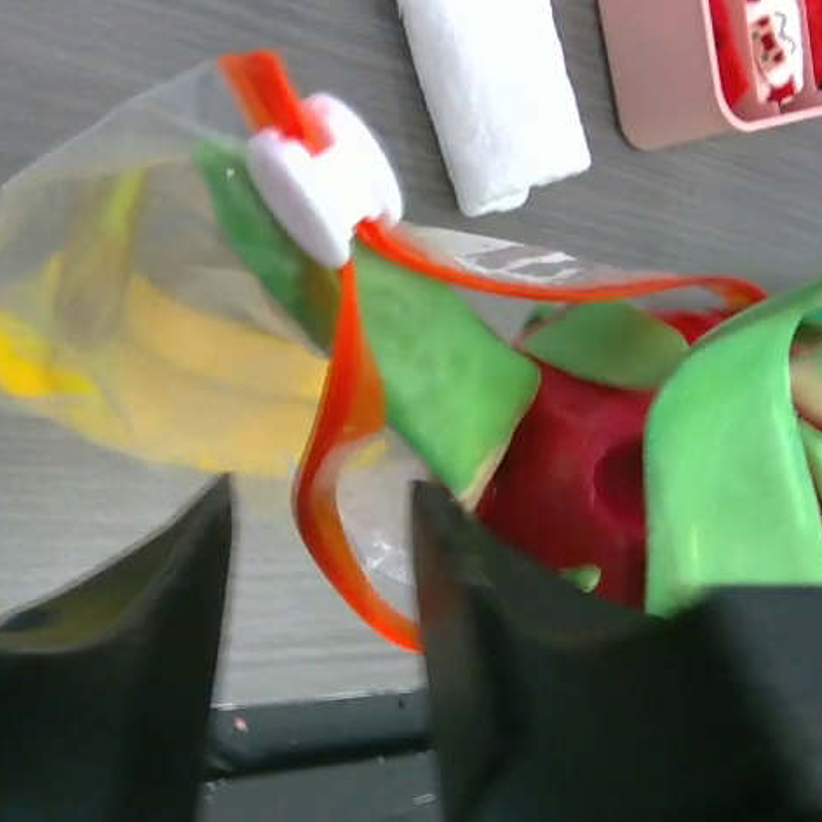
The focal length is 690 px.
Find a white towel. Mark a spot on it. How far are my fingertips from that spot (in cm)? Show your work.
Where the fingertips would meet: pixel (329, 491), depth ≈ 14.9 cm
White towel: pixel (485, 42), depth ≈ 36.7 cm
Ahead = object depth - fingertip depth = 36.7 - 14.9 = 21.8 cm
Right of the fingertips ≈ 7.9 cm
Down from the fingertips ≈ -21.6 cm
Straight-line distance = √(ahead² + right² + down²) = √(21.8² + 7.9² + (-21.6)²) = 31.7 cm
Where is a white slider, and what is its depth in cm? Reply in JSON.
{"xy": [349, 168], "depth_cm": 14.3}
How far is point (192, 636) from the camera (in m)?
0.104
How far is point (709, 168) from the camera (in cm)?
52.3
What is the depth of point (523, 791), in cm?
7.3
